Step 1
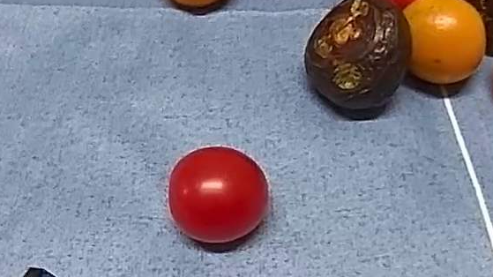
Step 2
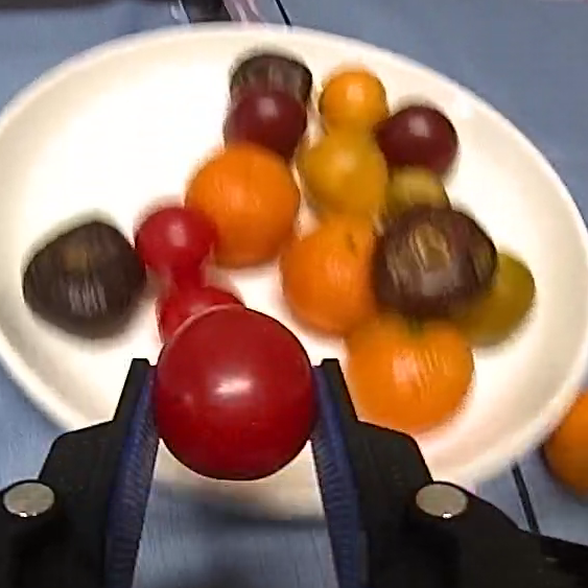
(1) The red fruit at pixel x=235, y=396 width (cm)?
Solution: 2.8
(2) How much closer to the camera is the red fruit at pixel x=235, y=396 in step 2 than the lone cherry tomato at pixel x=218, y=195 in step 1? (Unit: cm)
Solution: 5.2
